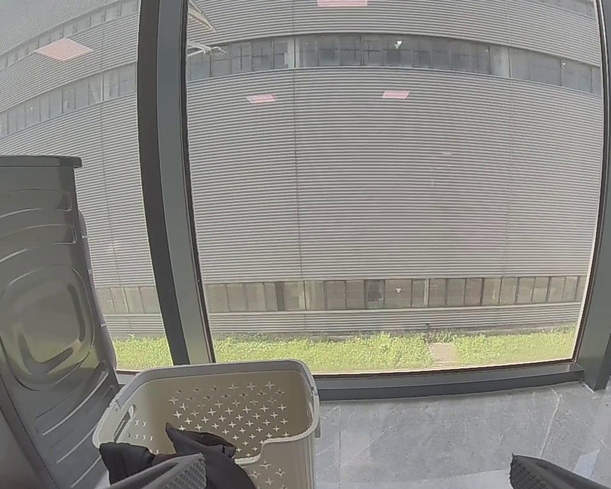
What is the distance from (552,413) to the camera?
806 mm

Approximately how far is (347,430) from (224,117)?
1.037m

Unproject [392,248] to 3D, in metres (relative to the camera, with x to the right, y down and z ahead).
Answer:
(0.278, 0.010, 1.025)

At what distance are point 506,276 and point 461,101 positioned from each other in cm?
60.8

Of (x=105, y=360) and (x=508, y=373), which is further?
(x=508, y=373)

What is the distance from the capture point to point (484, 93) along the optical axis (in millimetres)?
902

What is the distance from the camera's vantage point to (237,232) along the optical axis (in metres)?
1.066

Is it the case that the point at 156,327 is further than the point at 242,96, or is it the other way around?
the point at 156,327

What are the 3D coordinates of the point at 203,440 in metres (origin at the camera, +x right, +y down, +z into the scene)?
(-0.166, 0.297, 0.442)

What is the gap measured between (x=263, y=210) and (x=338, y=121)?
1.165ft

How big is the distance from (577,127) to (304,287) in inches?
43.53

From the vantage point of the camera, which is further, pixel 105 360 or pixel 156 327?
pixel 156 327

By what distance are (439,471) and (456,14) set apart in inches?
53.02

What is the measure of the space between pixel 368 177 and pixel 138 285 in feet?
2.823

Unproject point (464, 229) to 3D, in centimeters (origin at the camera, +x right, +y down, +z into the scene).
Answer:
(51.5, -5.9, 99.0)

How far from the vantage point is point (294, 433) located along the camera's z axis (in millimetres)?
678

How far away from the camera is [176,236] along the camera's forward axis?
98.6 cm

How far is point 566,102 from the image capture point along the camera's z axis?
0.871 m

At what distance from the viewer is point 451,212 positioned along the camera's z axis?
98.4 cm

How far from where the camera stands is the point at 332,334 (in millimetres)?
1099

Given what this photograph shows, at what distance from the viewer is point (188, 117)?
3.318ft
